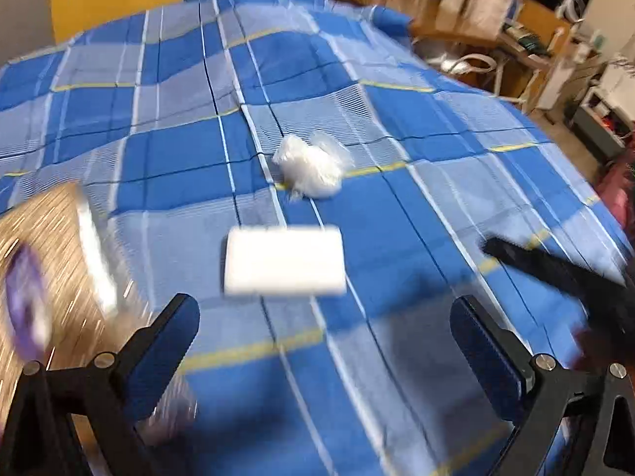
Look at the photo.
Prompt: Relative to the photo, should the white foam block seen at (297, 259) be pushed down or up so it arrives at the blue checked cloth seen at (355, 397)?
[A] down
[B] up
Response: [A]

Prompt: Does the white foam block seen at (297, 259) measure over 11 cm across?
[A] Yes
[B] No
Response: [B]

